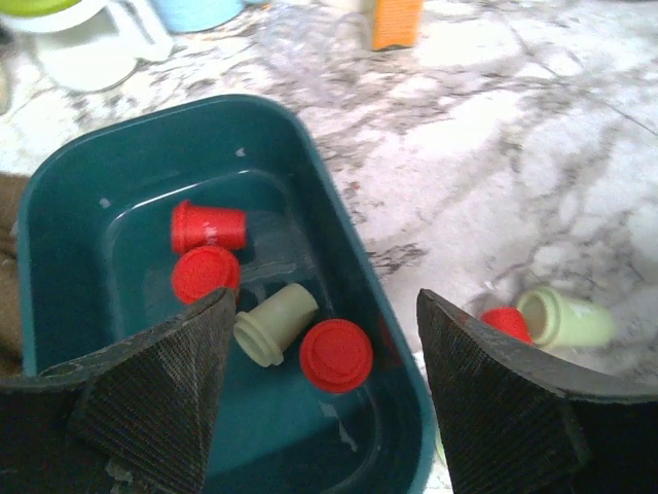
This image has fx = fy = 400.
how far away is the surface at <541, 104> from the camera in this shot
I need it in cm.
32.5 cm
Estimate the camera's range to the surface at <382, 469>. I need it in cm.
20.2 cm
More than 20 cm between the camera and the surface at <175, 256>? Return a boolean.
true
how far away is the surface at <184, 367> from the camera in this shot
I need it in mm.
102 mm
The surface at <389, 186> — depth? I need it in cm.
29.2 cm
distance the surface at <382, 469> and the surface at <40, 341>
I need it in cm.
17.7 cm
